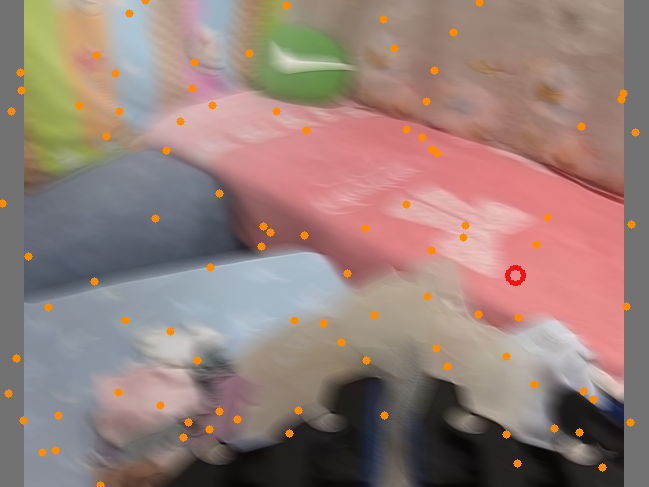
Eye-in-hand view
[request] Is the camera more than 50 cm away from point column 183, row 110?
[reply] yes
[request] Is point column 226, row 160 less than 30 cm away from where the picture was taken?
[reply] no
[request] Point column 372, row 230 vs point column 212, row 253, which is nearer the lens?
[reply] point column 372, row 230
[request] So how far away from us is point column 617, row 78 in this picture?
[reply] 63 cm
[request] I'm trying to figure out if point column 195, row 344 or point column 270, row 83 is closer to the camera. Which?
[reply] point column 195, row 344
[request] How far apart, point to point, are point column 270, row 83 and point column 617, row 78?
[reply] 109 cm
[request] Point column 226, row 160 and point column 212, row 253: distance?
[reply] 22 cm
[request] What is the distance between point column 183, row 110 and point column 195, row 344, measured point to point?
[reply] 86 cm
